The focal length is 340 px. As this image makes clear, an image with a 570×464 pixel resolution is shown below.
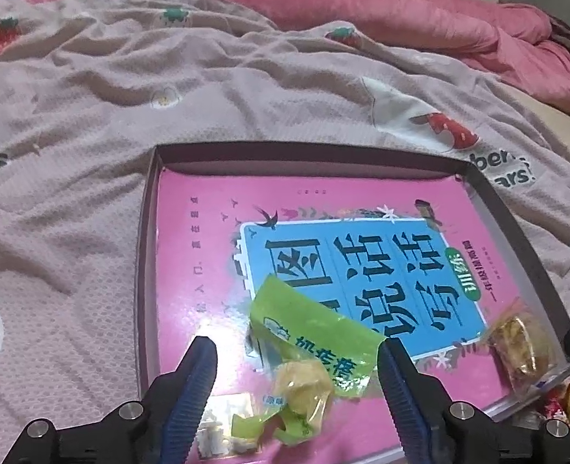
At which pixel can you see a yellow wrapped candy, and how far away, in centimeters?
[302, 391], 14.1 centimeters

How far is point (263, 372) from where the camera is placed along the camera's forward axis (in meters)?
0.172

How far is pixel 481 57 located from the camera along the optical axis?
2.436 ft

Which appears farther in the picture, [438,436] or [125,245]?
[125,245]

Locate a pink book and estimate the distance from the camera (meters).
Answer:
[198, 265], 0.206 meters

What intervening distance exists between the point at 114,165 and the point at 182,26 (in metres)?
0.289

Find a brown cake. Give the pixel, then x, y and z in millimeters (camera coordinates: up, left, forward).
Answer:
(519,347), at (-77, -160, 181)

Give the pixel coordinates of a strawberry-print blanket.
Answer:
(60, 127)

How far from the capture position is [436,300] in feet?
0.734

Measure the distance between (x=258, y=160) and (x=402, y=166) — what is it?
13.4 cm

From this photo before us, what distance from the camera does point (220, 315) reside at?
189mm

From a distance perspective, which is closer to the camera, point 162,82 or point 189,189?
point 189,189

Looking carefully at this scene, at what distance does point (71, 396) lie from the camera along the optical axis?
136mm

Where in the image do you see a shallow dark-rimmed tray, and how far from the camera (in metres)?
[308, 152], 0.270 metres

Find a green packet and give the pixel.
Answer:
(313, 331)

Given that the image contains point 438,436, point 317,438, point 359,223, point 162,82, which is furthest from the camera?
point 162,82

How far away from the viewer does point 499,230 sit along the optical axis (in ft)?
0.911

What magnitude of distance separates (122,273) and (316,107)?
26.2 cm

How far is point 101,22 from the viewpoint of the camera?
0.356m

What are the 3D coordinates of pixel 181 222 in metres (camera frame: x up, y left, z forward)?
(0.007, 0.070, 0.223)

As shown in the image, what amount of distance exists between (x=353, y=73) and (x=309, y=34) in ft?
0.493

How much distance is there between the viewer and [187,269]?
202mm

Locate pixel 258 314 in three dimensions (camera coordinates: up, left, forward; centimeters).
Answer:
(-4.4, 1.4, 17.8)
